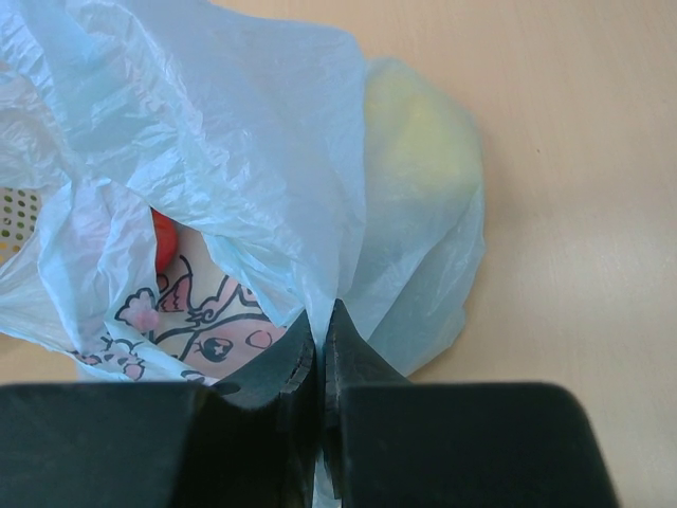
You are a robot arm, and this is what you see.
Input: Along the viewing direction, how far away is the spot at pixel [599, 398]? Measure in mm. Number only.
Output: 213
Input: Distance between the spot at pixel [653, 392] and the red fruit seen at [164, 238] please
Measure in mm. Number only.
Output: 320
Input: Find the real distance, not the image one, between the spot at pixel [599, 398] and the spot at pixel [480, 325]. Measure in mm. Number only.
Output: 69
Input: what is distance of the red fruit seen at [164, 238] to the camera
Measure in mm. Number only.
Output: 316
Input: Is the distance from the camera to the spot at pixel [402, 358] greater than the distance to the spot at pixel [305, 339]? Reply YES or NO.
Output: YES
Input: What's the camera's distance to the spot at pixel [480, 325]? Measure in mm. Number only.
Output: 245
